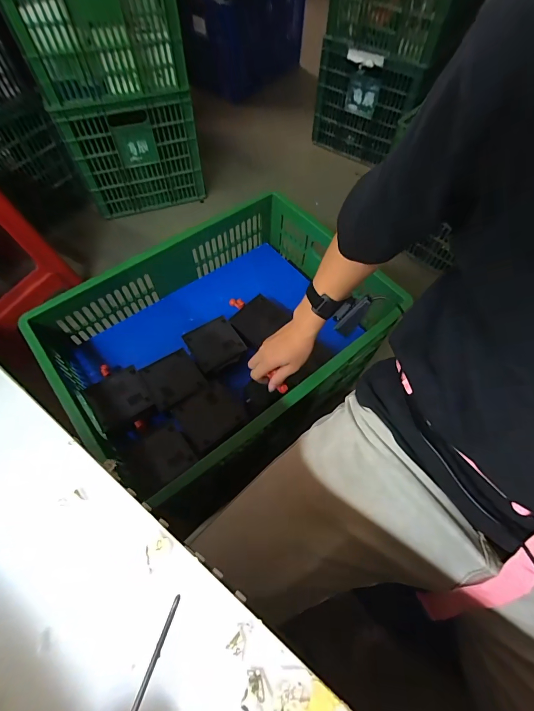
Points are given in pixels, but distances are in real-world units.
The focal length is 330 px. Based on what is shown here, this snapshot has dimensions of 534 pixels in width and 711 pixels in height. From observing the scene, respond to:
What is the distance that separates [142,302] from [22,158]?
850 mm

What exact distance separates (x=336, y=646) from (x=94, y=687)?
1.683 feet

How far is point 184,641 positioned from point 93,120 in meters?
1.378

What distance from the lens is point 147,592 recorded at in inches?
7.57

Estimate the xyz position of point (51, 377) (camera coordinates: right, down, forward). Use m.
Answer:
(-0.400, 0.041, 0.617)

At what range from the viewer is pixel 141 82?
104.5cm

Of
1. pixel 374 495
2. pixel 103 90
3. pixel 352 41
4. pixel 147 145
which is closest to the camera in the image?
pixel 374 495

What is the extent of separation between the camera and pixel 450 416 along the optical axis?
32.5 centimetres

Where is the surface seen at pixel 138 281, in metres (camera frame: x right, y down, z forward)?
(-0.297, -0.171, 0.770)

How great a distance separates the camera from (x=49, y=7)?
2.794 feet

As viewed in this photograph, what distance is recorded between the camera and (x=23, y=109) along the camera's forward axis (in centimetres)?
107.0

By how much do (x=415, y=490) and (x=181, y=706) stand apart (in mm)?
279

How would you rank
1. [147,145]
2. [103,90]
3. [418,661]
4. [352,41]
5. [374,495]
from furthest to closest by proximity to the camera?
[352,41]
[147,145]
[103,90]
[418,661]
[374,495]

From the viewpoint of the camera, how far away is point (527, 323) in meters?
0.259

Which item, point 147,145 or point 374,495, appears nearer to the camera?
point 374,495

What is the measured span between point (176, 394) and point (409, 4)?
1554 millimetres

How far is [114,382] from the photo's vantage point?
0.673 m

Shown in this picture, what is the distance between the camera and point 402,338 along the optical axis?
41.1 cm

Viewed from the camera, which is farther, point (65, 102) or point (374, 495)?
point (65, 102)

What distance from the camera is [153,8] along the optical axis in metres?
0.911

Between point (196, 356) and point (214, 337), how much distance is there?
0.060 metres

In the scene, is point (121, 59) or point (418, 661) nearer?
point (418, 661)

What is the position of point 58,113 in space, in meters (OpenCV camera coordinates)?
(-0.642, -0.746, 1.024)
